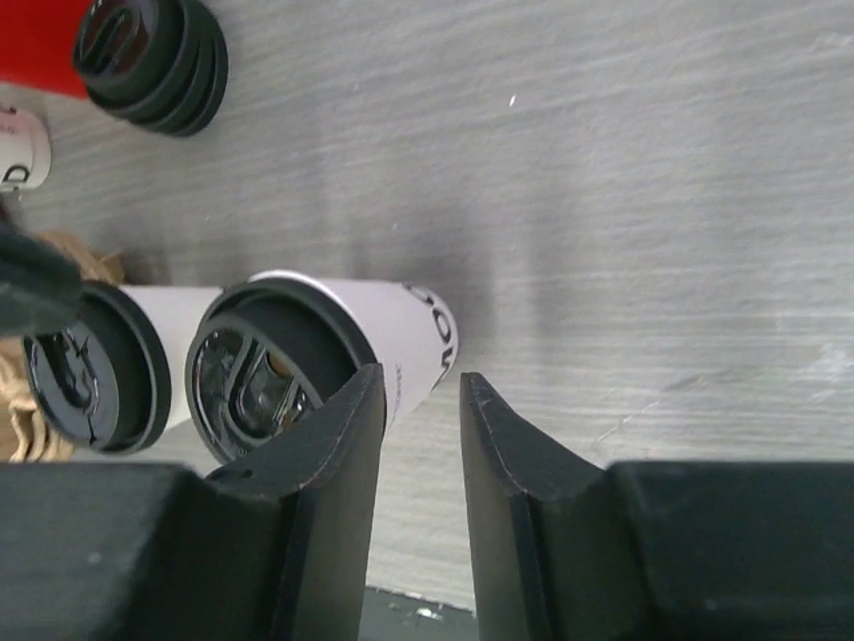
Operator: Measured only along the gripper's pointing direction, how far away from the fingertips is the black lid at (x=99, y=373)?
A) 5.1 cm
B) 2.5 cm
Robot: A
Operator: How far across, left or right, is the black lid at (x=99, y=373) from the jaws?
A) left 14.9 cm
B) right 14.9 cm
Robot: A
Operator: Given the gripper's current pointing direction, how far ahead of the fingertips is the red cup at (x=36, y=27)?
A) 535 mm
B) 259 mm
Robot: B
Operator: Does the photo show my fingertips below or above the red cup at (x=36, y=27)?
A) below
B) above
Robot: A
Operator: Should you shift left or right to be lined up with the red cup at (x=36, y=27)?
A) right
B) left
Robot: B
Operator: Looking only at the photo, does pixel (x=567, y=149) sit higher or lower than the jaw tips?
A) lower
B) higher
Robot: B
